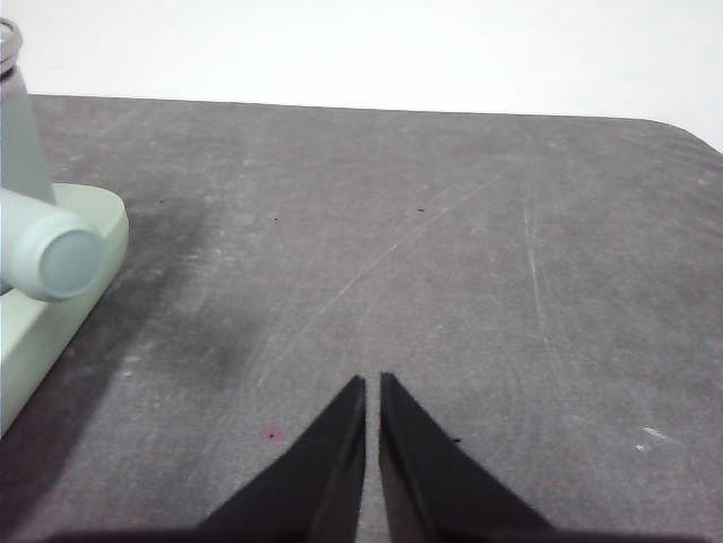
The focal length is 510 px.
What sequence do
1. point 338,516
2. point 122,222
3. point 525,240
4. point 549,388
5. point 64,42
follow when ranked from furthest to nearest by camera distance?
point 64,42 > point 525,240 > point 122,222 > point 549,388 > point 338,516

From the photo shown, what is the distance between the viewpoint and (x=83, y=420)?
24.9 cm

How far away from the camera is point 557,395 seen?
0.915ft

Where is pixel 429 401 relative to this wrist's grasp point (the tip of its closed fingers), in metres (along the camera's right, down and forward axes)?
(0.030, 0.040, 0.148)

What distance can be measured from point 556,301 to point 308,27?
47.9 cm

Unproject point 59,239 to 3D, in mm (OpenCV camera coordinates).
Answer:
(-102, -10, 167)

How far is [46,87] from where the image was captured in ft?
2.191

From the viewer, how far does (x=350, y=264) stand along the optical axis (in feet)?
1.230

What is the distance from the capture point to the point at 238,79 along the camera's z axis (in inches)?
26.36

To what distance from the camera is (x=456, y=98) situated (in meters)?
0.686

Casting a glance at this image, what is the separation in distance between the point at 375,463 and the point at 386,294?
13.2cm

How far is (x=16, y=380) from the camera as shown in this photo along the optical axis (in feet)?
0.706

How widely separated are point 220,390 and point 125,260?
0.150 meters

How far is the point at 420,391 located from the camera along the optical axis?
27.6 cm

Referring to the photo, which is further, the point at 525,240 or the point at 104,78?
the point at 104,78

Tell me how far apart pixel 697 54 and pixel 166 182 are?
66.4 centimetres

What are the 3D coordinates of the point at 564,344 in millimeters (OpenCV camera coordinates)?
(119, 46, 314)

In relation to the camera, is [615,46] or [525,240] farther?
[615,46]

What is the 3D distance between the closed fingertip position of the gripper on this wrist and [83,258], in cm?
11.9

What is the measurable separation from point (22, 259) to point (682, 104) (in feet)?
2.560

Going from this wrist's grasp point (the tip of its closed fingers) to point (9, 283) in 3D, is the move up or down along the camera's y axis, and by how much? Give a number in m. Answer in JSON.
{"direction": "up", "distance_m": 0.025}

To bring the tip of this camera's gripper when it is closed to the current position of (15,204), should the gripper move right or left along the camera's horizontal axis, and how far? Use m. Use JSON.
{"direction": "left", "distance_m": 0.120}

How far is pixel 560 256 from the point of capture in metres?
0.400

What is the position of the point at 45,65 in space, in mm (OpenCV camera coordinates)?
(-416, -262, 653)

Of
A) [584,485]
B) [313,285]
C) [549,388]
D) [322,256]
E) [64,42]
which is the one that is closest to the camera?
[584,485]

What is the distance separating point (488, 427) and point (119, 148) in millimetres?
465

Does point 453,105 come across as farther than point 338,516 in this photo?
Yes
